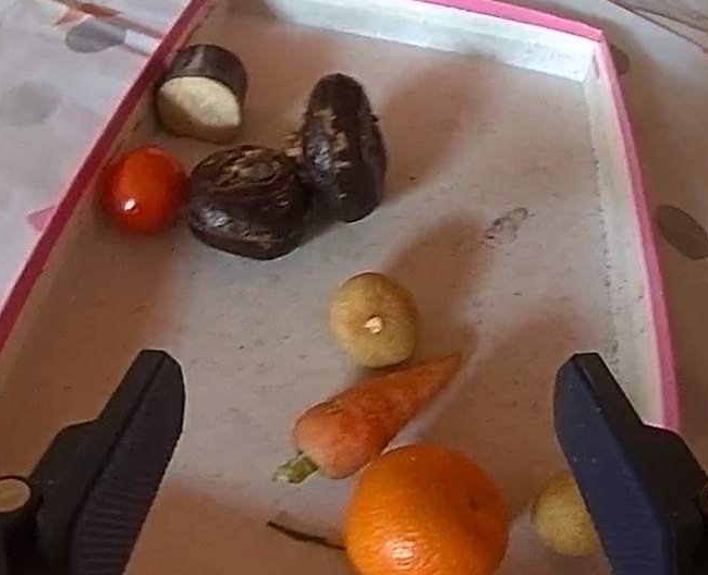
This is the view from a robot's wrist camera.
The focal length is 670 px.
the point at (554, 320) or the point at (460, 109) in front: point at (554, 320)
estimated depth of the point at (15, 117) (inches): 10
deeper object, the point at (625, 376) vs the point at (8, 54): point at (8, 54)
